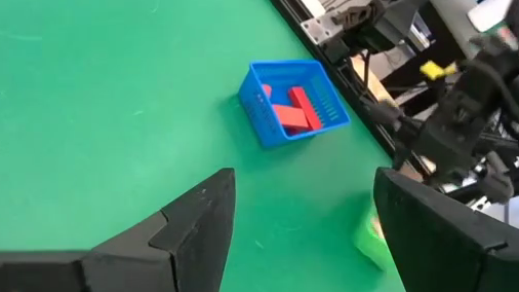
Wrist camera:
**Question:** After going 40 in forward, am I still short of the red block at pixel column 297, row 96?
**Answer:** no

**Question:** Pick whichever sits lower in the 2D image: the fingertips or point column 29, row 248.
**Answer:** point column 29, row 248

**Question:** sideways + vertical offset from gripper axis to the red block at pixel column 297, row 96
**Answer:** 0.9 in to the right; 2.7 in down

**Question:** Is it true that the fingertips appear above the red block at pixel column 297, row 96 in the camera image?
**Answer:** no

